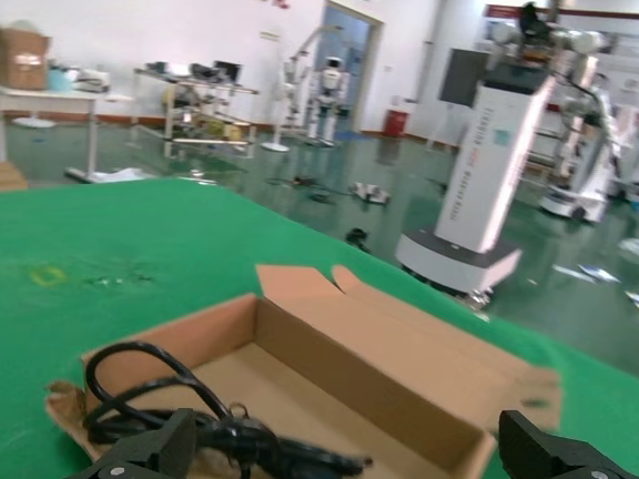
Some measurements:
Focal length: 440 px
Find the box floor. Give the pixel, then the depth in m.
328,407, 0.38 meters

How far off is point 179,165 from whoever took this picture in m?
around 3.92 meters

